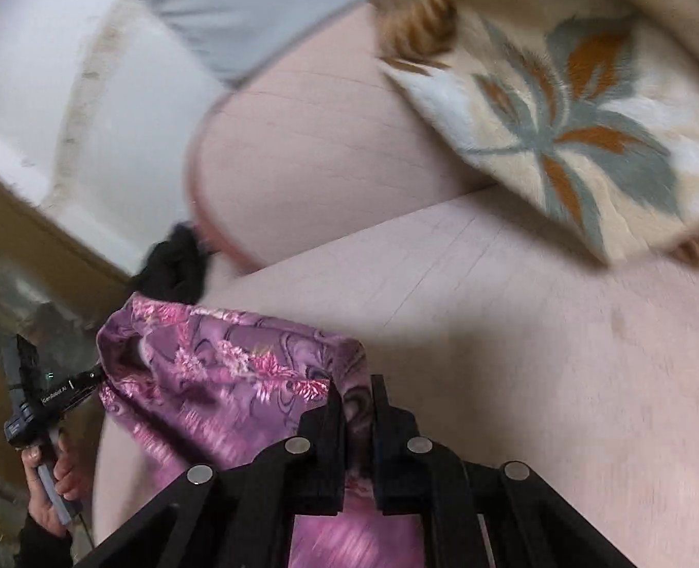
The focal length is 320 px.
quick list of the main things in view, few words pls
purple floral cloth, pink sofa, leaf-patterned cushion, black gripper jaws, hand holding a device
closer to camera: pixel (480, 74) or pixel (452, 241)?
pixel (480, 74)
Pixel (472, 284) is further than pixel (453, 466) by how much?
17.6cm
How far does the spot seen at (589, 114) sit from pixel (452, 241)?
17.5cm
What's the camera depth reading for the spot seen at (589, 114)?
11.7cm
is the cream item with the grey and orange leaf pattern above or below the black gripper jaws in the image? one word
above
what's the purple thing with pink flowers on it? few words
a piece of floral fabric
